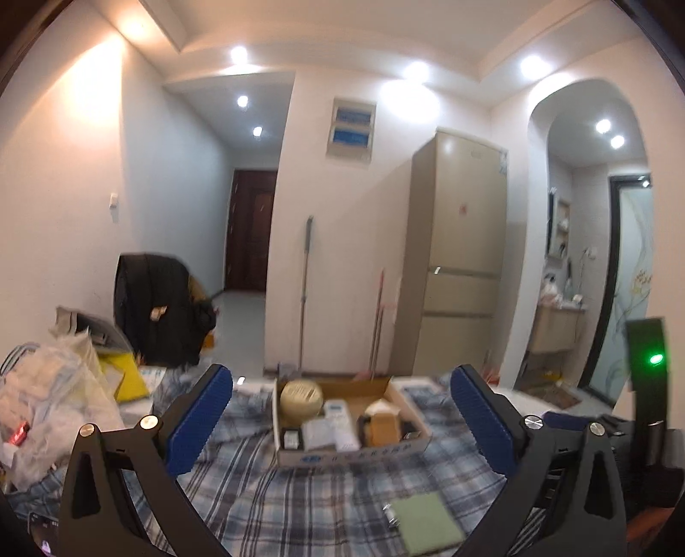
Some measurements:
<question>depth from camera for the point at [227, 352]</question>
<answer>7.0ft</answer>
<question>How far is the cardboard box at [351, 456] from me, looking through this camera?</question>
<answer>1.0ft</answer>
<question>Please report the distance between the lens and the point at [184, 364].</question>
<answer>4.5ft</answer>
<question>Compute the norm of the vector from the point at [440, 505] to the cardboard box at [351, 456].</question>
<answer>0.5ft</answer>
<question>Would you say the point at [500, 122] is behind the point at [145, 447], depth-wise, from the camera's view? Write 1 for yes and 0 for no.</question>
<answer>1</answer>
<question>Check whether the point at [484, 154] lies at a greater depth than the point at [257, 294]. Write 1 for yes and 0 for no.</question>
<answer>0</answer>
